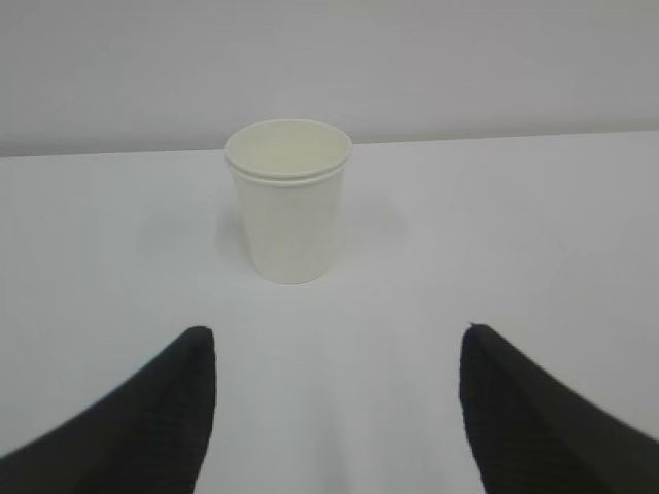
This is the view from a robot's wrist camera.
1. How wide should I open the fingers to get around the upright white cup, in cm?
Approx. 5.9 centimetres
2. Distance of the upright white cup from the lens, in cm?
Approx. 27.6 centimetres
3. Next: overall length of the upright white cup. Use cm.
Approx. 10.1 centimetres
